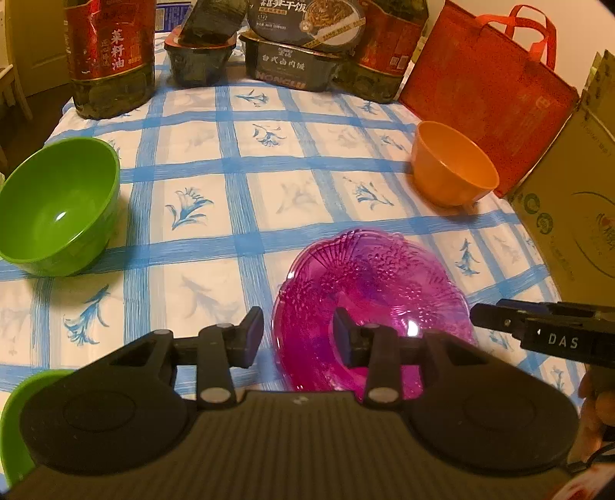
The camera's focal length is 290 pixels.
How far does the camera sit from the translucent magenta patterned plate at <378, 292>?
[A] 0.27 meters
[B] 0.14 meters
A
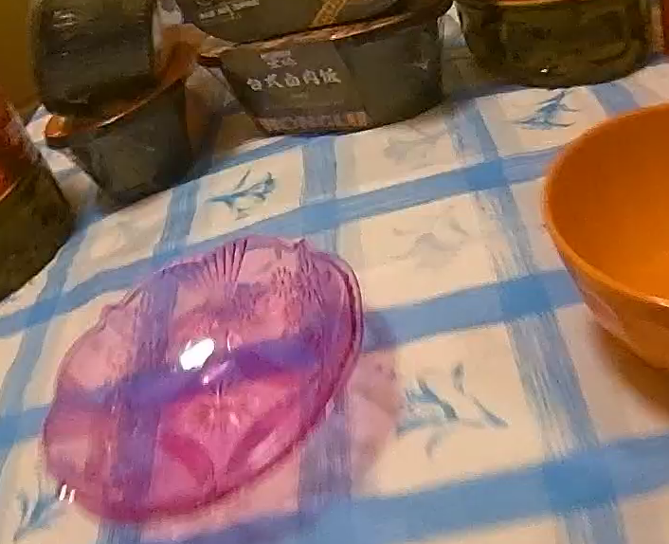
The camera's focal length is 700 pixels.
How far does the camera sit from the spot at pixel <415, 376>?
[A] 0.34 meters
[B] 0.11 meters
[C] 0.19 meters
A
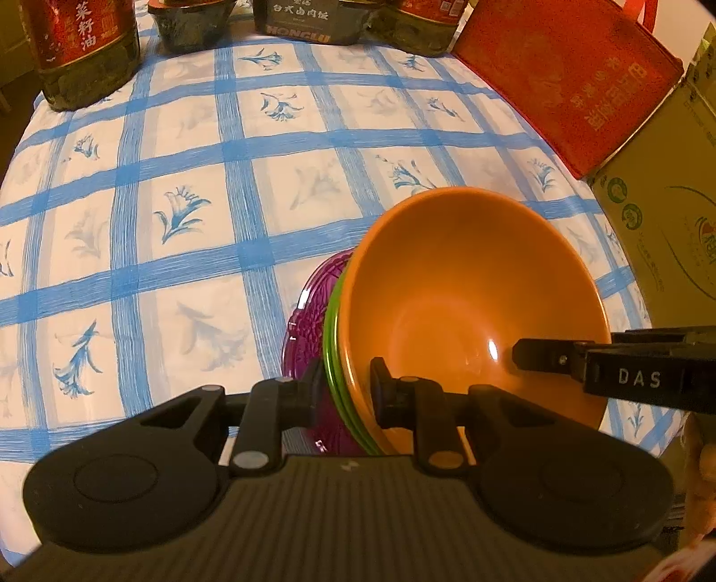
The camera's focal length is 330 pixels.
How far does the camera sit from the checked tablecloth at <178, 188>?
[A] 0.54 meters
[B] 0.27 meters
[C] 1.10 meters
B
